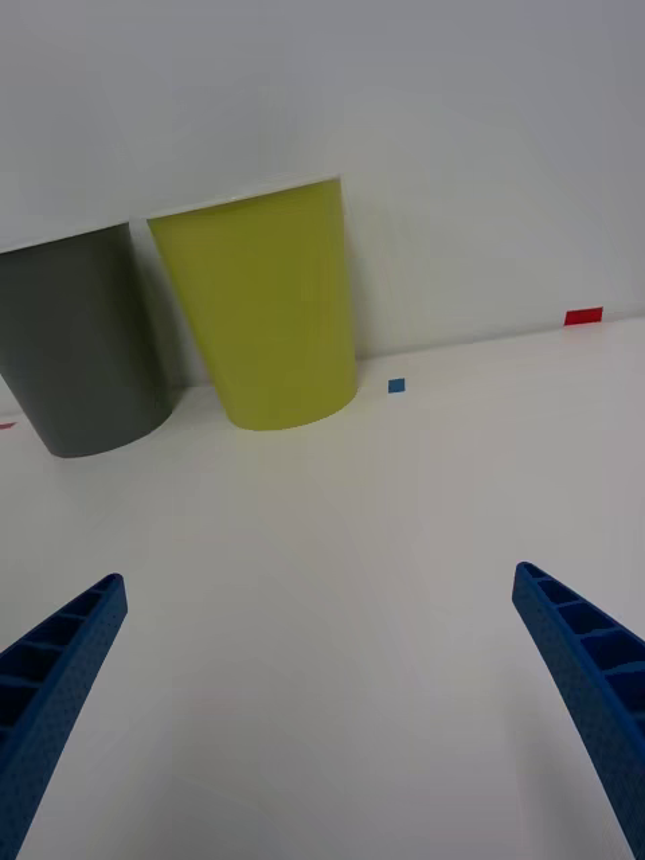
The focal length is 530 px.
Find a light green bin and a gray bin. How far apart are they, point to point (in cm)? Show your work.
Light green bin: at (269, 308), depth ~ 48.8 cm
Gray bin: at (79, 343), depth ~ 53.4 cm
Difference across the image ~ 19.9 cm
Depth difference = 53.4 - 48.8 = 4.6 cm
Straight-line distance = sqrt(difference across the image**2 + depth difference**2) = sqrt(19.9**2 + 4.6**2) = 20.4 cm
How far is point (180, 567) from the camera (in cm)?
38.7
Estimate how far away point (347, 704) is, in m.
0.26
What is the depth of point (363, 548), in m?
0.37
